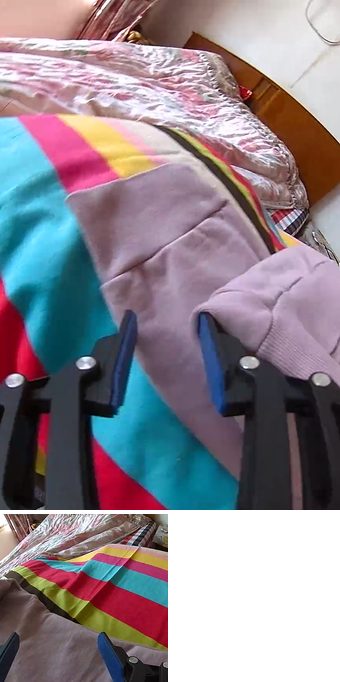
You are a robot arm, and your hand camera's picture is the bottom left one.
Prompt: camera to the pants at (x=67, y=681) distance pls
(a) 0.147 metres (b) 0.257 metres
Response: (a) 0.147 metres

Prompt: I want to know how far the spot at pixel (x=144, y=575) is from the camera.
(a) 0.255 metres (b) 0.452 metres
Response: (a) 0.255 metres

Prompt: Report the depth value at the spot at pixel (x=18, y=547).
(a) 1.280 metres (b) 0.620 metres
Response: (a) 1.280 metres

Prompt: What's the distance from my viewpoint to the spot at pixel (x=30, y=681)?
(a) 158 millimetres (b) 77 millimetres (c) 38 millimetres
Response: (a) 158 millimetres

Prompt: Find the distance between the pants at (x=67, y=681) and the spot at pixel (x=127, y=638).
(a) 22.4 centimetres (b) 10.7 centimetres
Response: (b) 10.7 centimetres

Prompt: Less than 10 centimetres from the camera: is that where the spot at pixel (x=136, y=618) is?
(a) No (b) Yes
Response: (a) No

